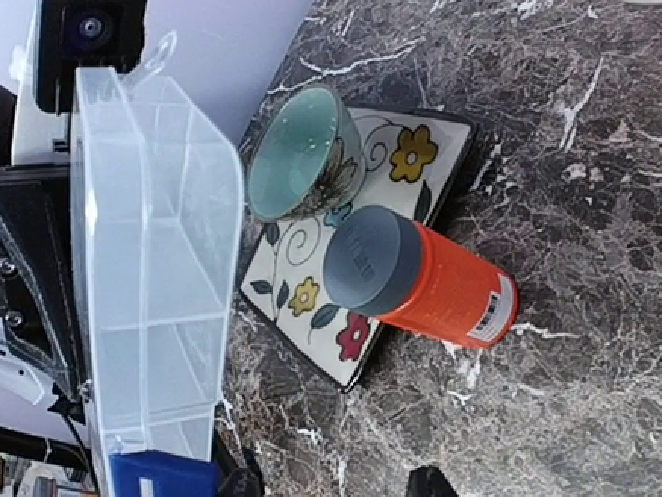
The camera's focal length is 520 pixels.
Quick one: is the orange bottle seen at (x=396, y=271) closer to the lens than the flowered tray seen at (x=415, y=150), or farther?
Closer
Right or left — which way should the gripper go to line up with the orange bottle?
Right
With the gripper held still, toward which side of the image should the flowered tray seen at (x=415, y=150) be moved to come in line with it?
Left
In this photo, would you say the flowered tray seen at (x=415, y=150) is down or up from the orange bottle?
Up
